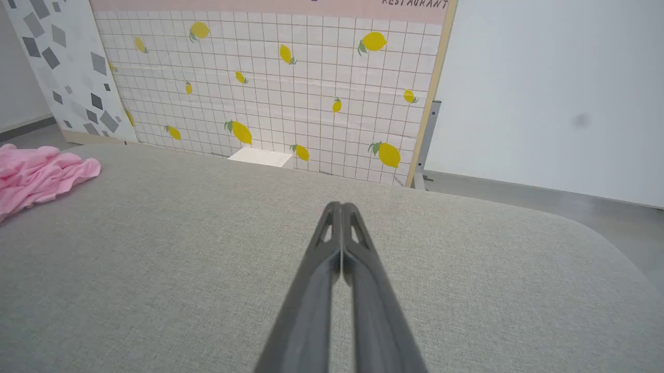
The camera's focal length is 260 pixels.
[request] Check whether the spot at pixel [87, 116] lies at a greater depth than the spot at pixel [225, 245].
[reply] Yes
[request] Check whether the spot at pixel [491, 294] lies at a greater depth than the spot at pixel [99, 30].
[reply] No
[request] Check whether the spot at pixel [62, 80] lies at a greater depth than the spot at pixel [516, 75].
[reply] Yes
[request] If I'm looking through this camera, how far away is the spot at pixel [404, 15]? In cm, please.
[reply] Approximately 70.1 centimeters.
[request] Estimate the true distance between the spot at pixel [87, 116] and the spot at pixel [491, 294]. In cm, please.
[reply] Close to 168.5 centimeters.
[request] If I drew a straight line from the spot at pixel [404, 15] to the spot at pixel [99, 30], how long would it be? In cm, please.
[reply] Roughly 112.1 centimeters.
[request] Next, the distance between the spot at pixel [225, 245] and the spot at pixel [62, 80]. In cm, please.
[reply] 147.3 centimeters or so.
